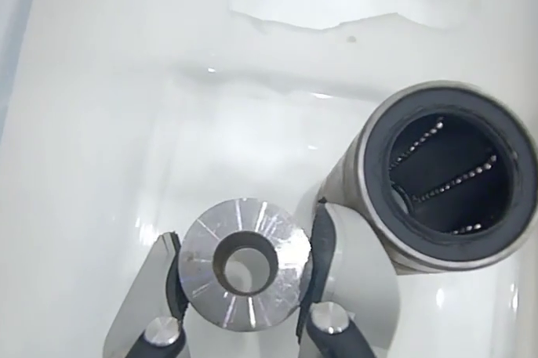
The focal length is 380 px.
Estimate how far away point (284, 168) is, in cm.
16.8
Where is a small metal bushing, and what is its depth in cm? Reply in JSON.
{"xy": [245, 254], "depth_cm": 11.8}
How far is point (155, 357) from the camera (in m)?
0.081
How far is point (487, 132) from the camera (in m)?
0.099
